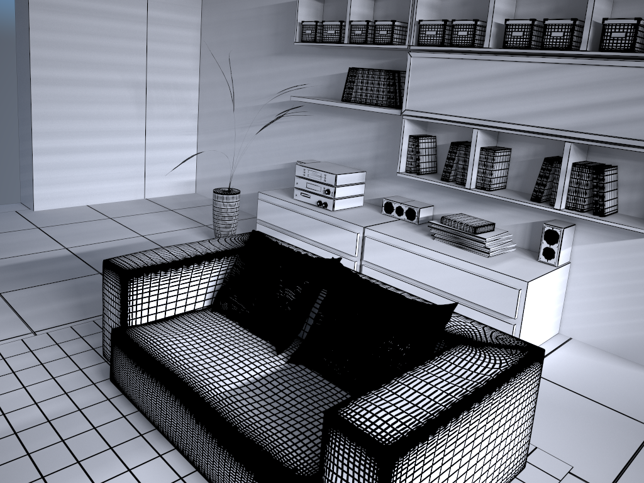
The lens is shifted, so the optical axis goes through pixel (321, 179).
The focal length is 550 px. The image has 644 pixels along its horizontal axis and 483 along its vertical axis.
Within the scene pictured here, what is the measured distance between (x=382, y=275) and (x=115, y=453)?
6.34 ft

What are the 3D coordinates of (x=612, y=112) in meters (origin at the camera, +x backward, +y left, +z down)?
(-2.75, -1.44, -0.34)

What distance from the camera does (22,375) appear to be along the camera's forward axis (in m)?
2.48

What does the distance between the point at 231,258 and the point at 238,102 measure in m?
3.01

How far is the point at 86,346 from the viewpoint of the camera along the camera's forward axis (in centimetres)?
276

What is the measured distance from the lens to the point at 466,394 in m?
1.62

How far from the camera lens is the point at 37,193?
4.99 m

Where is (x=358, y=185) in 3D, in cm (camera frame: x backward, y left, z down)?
(-411, -27, 4)

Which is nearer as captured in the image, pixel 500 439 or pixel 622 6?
pixel 500 439

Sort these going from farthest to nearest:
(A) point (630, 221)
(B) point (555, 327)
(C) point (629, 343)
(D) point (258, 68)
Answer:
1. (D) point (258, 68)
2. (B) point (555, 327)
3. (C) point (629, 343)
4. (A) point (630, 221)

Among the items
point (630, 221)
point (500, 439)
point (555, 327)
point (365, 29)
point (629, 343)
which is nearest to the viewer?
point (500, 439)

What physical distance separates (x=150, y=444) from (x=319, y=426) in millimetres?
738

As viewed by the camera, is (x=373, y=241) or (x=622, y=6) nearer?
(x=622, y=6)

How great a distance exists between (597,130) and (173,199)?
13.8 ft

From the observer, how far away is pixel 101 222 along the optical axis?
4805 mm

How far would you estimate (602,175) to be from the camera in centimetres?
288

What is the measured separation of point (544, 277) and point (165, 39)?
4.23m

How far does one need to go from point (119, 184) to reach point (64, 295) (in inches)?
91.9

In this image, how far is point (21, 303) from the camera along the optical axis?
3.18m

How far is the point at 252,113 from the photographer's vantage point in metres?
5.31

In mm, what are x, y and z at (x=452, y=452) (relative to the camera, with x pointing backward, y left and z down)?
(-1572, -370, 773)

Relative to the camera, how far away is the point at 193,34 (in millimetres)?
5761
